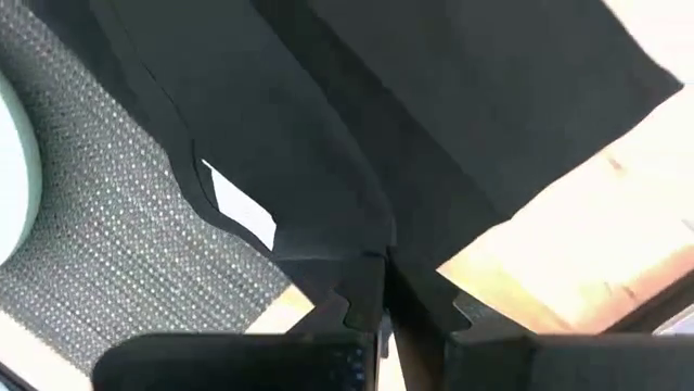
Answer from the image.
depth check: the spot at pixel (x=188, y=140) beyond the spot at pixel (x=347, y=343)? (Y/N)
Y.

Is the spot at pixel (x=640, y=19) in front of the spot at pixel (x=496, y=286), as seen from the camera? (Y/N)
Y.

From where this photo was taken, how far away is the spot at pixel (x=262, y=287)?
~25 cm.

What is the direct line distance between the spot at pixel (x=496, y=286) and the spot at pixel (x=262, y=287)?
~16 cm.

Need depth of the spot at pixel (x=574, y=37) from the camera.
~19 cm.

